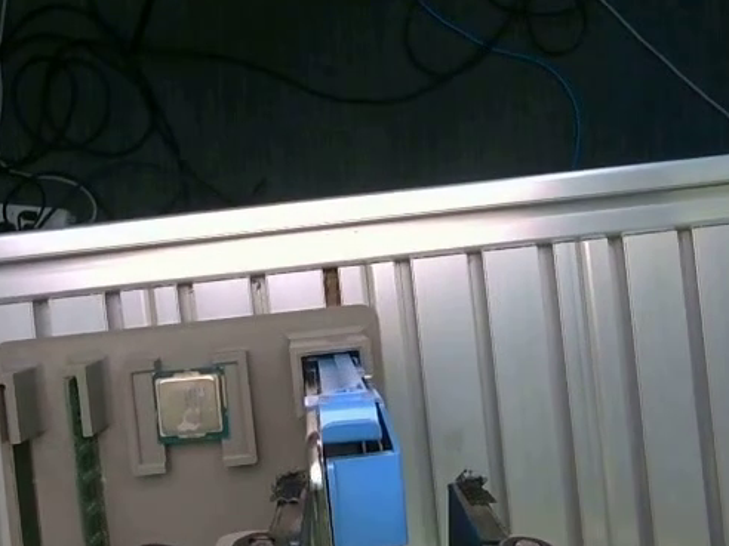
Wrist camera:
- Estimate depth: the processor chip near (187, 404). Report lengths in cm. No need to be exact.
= 29
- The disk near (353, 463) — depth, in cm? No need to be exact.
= 16
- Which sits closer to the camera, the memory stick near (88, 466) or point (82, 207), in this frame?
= memory stick near (88, 466)
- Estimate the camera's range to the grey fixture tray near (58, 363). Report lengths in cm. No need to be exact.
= 30
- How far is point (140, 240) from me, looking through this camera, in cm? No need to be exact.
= 31
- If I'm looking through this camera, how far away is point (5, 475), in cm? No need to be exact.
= 29
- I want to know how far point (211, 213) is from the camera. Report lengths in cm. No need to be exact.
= 31
